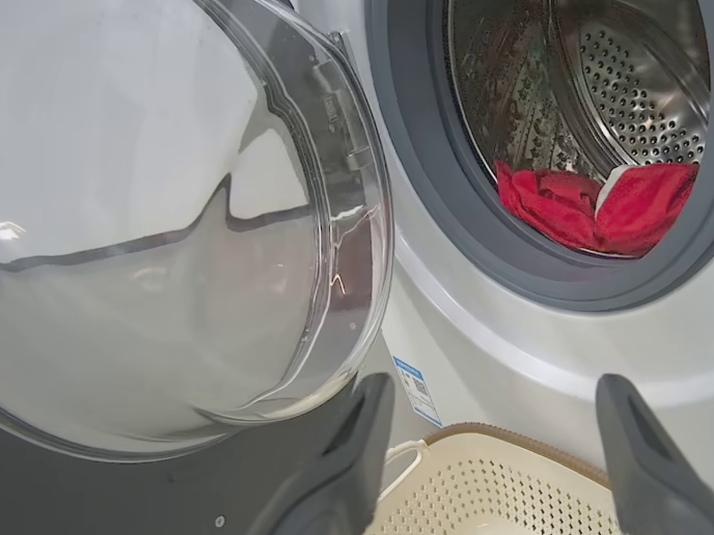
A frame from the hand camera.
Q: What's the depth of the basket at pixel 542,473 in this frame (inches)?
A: I'd say 18.4 in.
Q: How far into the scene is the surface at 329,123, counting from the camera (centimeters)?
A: 32.7 cm or so.
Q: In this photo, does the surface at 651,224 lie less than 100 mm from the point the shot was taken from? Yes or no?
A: no
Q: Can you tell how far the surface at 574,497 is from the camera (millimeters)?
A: 438 mm from the camera.
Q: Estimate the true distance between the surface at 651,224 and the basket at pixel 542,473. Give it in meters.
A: That's roughly 0.271 m.
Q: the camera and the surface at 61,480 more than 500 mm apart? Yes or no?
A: no
